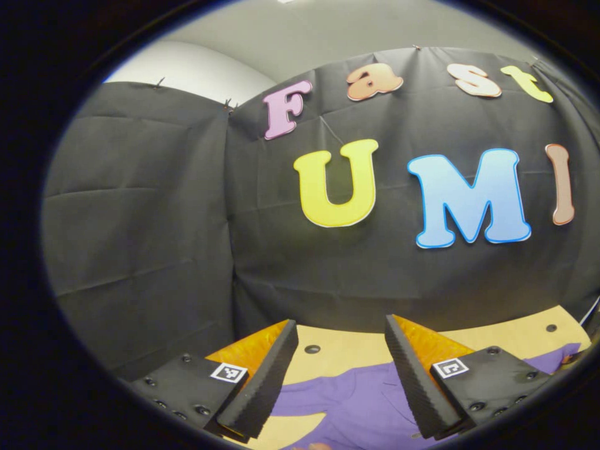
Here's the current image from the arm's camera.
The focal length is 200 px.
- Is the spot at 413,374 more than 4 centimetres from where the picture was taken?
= yes
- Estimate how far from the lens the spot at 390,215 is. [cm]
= 62.8
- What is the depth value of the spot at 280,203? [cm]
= 95.8
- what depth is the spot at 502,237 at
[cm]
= 38.4
